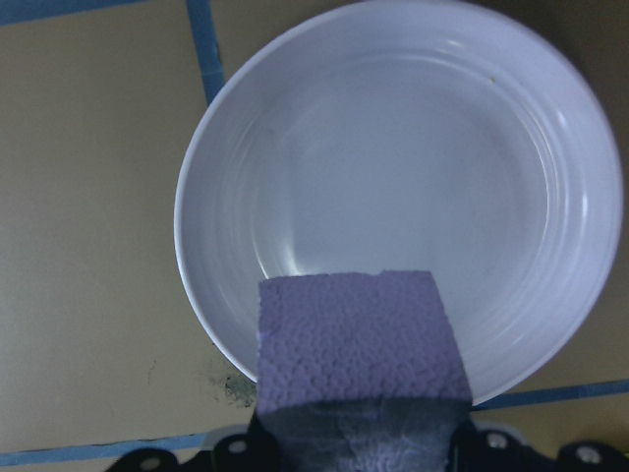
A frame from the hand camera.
Prompt: Width of the purple block please. Tell me briefly.
Response: Maybe 2.0 inches.

